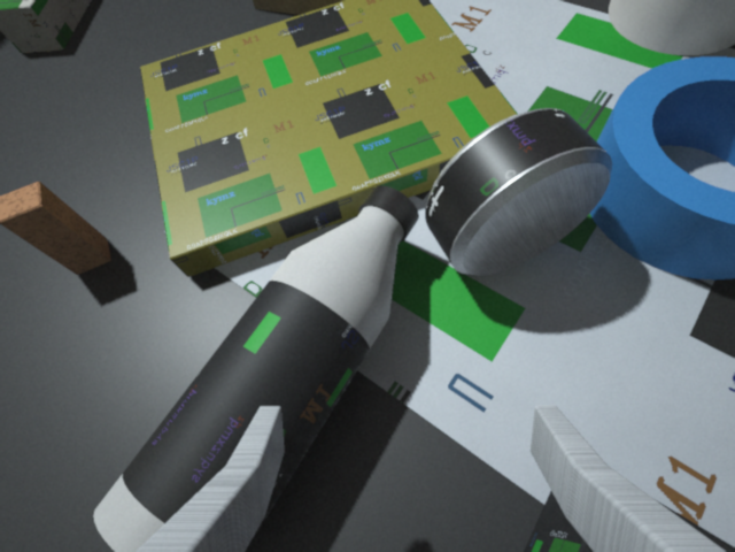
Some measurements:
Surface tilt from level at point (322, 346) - 39 deg
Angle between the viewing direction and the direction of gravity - 28 deg
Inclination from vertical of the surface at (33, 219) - 0 deg
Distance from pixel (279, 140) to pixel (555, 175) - 17.4 cm
